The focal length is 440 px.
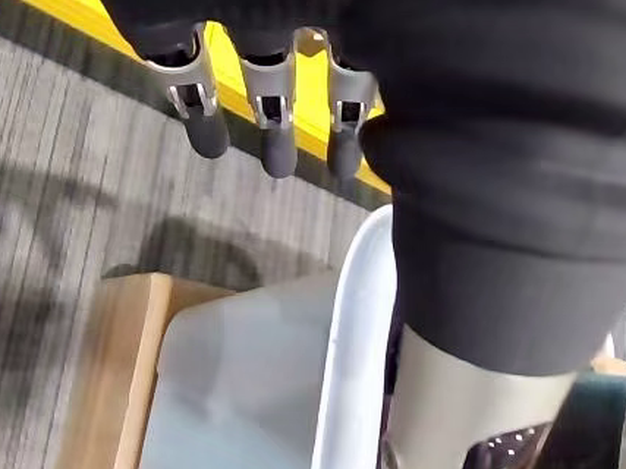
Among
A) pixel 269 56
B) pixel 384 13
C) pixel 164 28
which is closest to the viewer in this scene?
pixel 384 13

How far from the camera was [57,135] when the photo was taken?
1.909 ft

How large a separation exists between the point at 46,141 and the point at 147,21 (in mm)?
564

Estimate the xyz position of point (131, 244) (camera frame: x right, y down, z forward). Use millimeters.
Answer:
(-237, 12, 620)

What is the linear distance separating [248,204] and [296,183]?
0.107 metres

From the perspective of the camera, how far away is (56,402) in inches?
21.90

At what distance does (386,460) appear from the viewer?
11.2cm

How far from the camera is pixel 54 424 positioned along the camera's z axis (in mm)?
553

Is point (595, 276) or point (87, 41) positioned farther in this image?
point (87, 41)

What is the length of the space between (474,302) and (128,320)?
0.598 m

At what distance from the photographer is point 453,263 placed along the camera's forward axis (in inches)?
2.90

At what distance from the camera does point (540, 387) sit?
0.264 feet

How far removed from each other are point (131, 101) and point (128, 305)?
10.80 inches

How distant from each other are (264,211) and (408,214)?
67.9 centimetres

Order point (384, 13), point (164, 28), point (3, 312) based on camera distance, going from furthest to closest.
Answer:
point (3, 312) > point (164, 28) > point (384, 13)

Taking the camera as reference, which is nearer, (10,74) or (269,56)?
(269,56)

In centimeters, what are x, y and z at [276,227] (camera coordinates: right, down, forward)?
(-6.0, -1.1, 76.1)

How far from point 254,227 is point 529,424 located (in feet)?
2.179

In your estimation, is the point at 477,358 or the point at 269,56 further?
the point at 269,56

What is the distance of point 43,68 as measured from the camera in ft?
1.901

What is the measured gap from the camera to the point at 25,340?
547mm

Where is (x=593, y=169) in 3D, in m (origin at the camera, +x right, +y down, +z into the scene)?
(0.039, -0.009, 0.057)

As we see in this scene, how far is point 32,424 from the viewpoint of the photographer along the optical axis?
54.2cm
